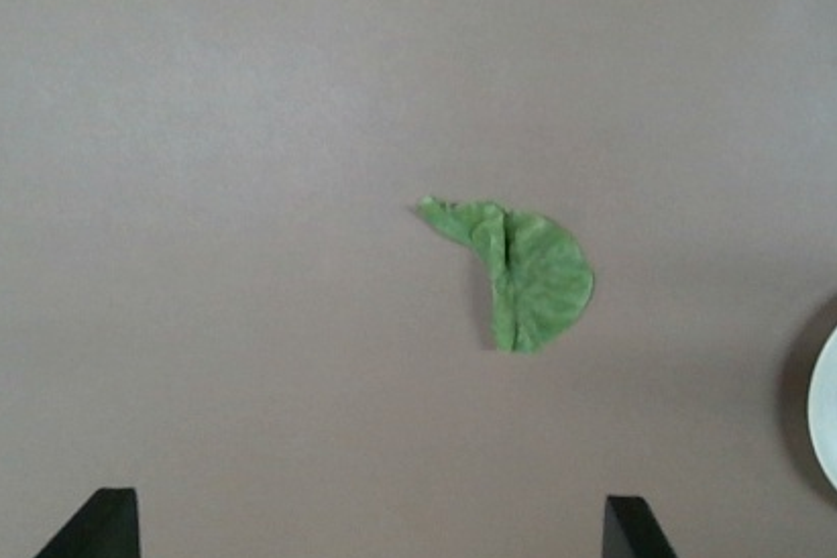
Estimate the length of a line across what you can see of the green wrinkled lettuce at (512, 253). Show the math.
Real span ≈ 11.6 cm
Endpoints: (483, 202), (559, 332)
Span in the image = √((559 − 483)² + (332 − 202)²) = 151 px
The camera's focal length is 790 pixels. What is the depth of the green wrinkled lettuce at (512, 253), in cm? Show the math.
Distance from the camera = focal length × real span ÷ span in the image = 790 × 11.6 ÷ 151 = 60.7 cm
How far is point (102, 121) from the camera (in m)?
0.631
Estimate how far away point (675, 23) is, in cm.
58.9
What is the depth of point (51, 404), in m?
0.654
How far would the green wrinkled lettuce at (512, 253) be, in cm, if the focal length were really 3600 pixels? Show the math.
Distance from the camera = focal length × real span ÷ span in the image = 3600 × 11.6 ÷ 151 = 276.6 cm
